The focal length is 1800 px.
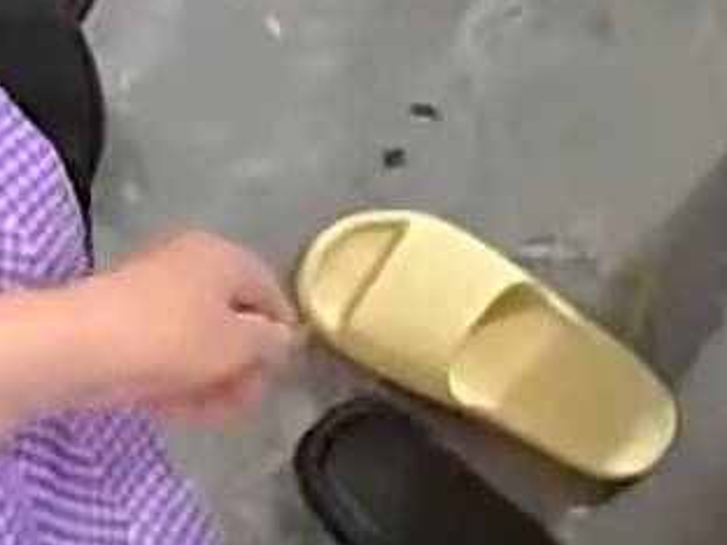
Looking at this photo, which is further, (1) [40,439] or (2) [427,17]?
(2) [427,17]

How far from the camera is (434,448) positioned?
118.1 centimetres

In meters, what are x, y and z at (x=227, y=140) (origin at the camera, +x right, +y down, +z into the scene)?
(-0.093, -0.090, 1.218)

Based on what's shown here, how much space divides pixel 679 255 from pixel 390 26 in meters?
0.25

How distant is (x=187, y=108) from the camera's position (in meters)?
1.22

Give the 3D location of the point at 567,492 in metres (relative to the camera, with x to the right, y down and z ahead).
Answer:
(0.132, 0.143, 1.181)

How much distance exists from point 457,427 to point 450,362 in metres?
0.04

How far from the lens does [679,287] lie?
1.22 metres

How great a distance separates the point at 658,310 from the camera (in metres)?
1.22

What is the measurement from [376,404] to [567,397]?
0.12 metres

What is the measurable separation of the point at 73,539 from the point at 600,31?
67.3 centimetres

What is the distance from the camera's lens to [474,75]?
123.8 centimetres

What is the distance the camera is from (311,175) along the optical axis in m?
1.22

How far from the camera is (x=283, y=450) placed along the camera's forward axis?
119.3cm

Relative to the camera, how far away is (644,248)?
1.22m

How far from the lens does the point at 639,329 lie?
3.999 feet

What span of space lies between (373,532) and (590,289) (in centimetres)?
21.8

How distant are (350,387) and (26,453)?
0.53 meters

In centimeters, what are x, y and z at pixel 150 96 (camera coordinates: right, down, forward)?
(-14.6, -12.0, 121.9)
